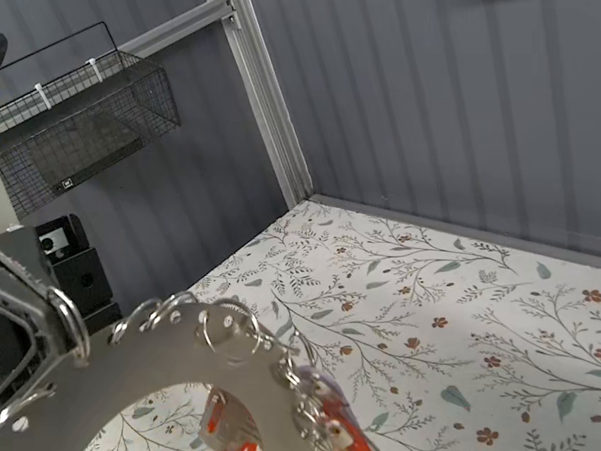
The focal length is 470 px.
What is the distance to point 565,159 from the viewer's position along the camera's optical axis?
0.590m

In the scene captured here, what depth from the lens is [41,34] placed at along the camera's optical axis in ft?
2.136

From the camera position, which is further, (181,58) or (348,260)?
(181,58)

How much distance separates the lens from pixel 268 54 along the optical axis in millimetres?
873

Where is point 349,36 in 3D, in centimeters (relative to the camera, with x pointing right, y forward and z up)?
(6.4, 71.2, 25.8)

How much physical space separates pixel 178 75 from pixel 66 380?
0.749 metres

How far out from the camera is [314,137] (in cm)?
90.4

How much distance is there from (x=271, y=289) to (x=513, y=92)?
1.296ft

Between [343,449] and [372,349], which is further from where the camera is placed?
[372,349]

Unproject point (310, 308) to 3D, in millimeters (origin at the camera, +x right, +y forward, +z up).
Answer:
(6, 666, -107)

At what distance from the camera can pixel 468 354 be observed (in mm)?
532

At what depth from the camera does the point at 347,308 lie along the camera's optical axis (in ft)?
2.110

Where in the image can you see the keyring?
(207, 355)

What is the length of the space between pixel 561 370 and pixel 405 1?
419 millimetres

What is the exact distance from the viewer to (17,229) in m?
0.190

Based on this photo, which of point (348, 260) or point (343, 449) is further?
point (348, 260)

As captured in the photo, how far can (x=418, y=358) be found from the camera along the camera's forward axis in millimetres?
545

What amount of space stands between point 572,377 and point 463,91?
0.325m
